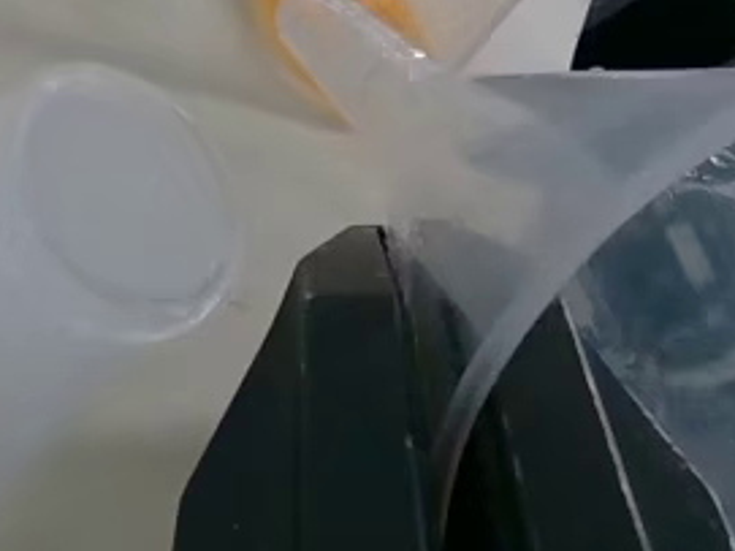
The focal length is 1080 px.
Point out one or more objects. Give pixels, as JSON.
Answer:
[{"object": "clear funnel", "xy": [725, 237]}]

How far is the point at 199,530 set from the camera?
0.206ft

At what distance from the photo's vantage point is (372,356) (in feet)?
0.224

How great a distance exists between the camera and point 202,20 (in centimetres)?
36.9

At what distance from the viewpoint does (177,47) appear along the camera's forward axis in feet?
1.163

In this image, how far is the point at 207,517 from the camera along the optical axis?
6.3cm
